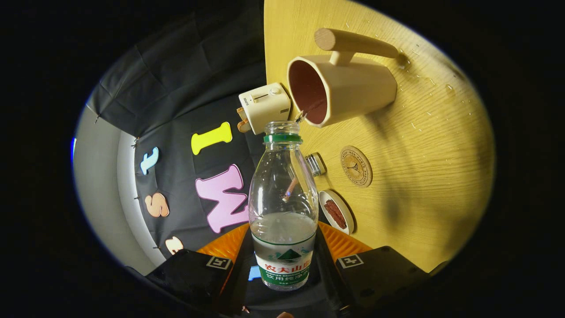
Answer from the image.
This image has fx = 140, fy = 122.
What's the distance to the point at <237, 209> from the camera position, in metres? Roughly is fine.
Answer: About 0.66 metres.
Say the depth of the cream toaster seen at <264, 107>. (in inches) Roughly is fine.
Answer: About 17 inches.
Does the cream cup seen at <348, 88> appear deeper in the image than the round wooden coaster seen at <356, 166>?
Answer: Nope.
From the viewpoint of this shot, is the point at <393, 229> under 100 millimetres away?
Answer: Nope.
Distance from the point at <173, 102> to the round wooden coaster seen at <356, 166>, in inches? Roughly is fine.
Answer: About 47 inches.
